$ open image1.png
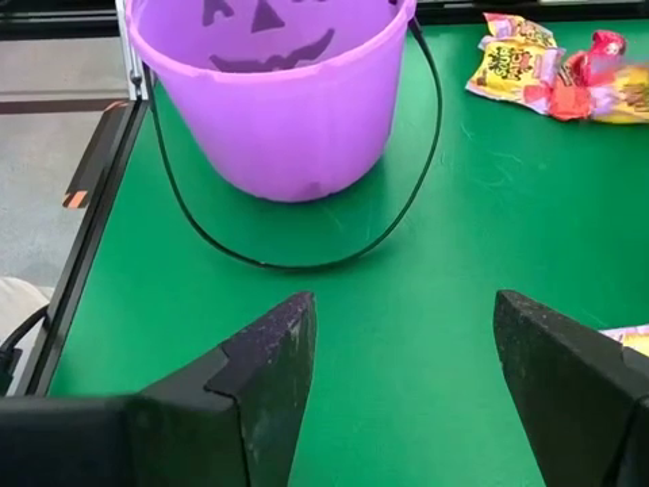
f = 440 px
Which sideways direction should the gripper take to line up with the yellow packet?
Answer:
Right.
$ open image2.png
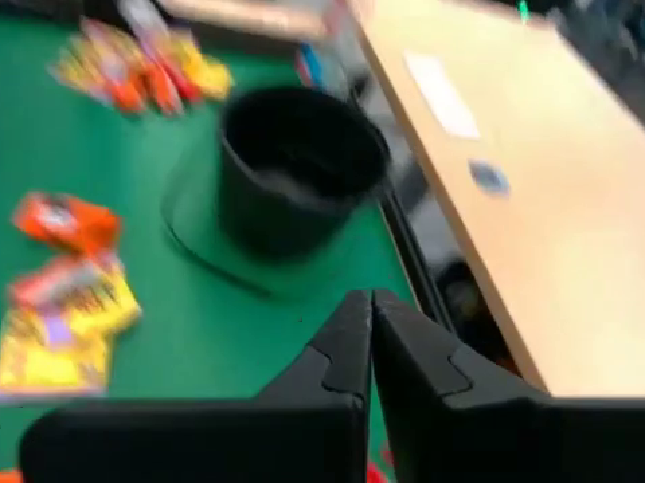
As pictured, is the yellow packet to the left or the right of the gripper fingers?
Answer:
Left.
